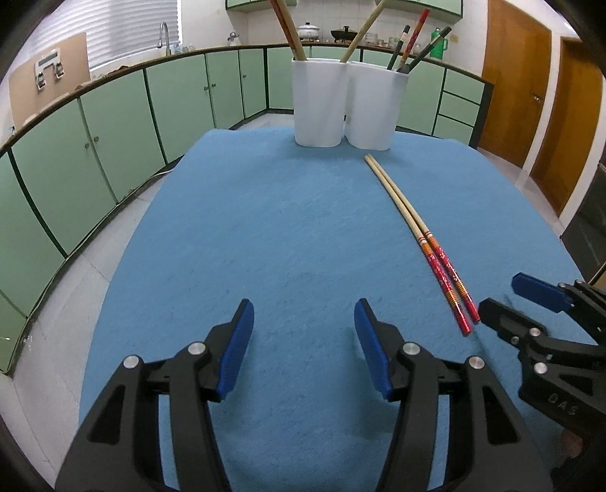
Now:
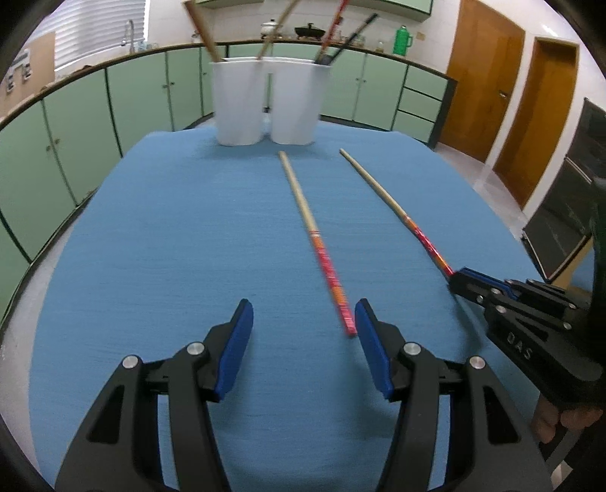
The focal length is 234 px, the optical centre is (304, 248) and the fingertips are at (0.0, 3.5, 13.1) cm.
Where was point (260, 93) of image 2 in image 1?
[342, 96]
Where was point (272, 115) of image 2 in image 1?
[351, 119]
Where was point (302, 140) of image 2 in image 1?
[381, 145]
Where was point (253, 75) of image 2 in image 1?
[338, 78]
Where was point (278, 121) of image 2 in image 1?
[358, 125]
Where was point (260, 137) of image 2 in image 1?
[339, 140]
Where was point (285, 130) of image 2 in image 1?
[365, 135]
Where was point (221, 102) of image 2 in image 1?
[301, 103]
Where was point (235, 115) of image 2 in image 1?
[316, 117]
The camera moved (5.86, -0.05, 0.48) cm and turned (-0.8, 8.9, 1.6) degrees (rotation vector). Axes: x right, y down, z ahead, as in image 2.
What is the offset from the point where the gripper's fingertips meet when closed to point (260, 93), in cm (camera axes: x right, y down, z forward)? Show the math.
In image 1: (342, 96)
Lens distortion: too large to triangulate
Depth ≈ 23.7 cm
Right of the camera ≈ -5.5 cm
Down from the camera ≈ -19.0 cm
Offset = (right, down, depth) - fingertips = (-5.5, -19.0, 23.7) - (0.0, 3.5, 13.1) = (-5.5, -22.5, 10.6) cm
If I closed now, would that point be between the fingertips? no
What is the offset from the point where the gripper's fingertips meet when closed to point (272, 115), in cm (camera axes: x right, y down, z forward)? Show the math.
In image 1: (351, 119)
Lens distortion: too large to triangulate
Depth ≈ 27.3 cm
Right of the camera ≈ -4.4 cm
Down from the camera ≈ -17.7 cm
Offset = (right, down, depth) - fingertips = (-4.4, -17.7, 27.3) - (0.0, 3.5, 13.1) = (-4.4, -21.2, 14.2) cm
If I closed now, would that point be between the fingertips? no
